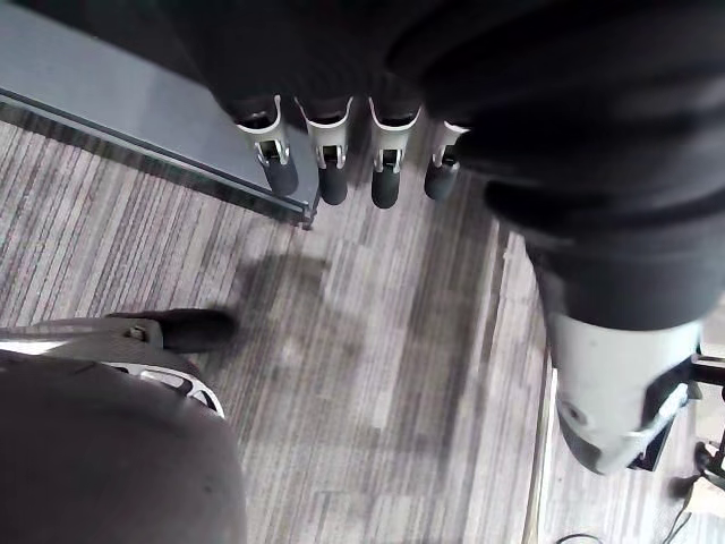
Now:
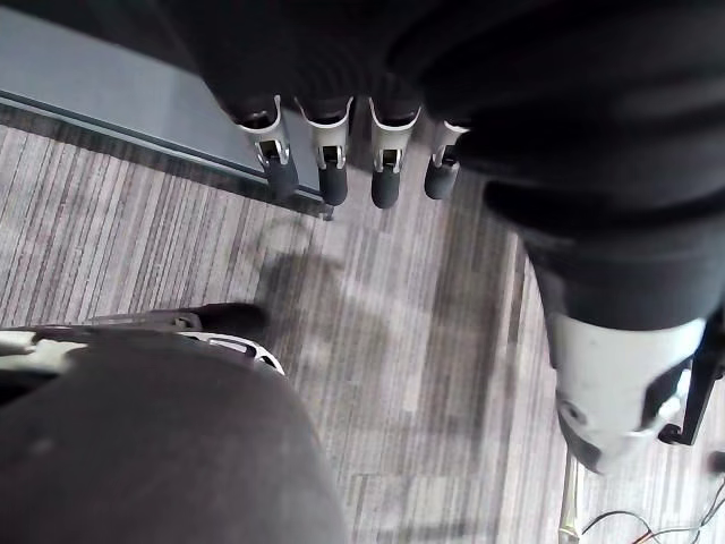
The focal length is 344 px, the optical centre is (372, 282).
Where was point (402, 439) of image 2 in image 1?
[369, 456]
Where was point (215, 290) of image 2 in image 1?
[184, 294]
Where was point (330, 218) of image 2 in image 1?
[309, 227]
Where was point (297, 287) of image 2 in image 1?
[270, 296]
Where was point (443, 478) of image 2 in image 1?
[408, 497]
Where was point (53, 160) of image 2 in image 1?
[20, 149]
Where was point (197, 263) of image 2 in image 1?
[166, 265]
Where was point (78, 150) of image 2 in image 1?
[47, 140]
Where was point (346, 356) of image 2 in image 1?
[316, 369]
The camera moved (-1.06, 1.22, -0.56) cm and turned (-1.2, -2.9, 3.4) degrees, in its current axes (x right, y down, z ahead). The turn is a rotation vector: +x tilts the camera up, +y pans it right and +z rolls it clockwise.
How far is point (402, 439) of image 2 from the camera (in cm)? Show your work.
Same point in image 1: (369, 456)
Lens distortion: small
With the camera's turn undone = (369, 456) rotated by (1.2, 2.9, -3.4) degrees = (396, 447)
Disparity in y = 447 - 439 = 8 px, too small to triangulate
Depth by eye ≈ 66.3 cm
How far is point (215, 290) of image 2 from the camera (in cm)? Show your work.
Same point in image 1: (184, 294)
Lens distortion: small
With the camera's turn undone = (184, 294) rotated by (1.2, 2.9, -3.4) degrees = (207, 297)
Disparity in x = 207 - 215 = -8 px, too small to triangulate
Depth by eye ≈ 56.2 cm
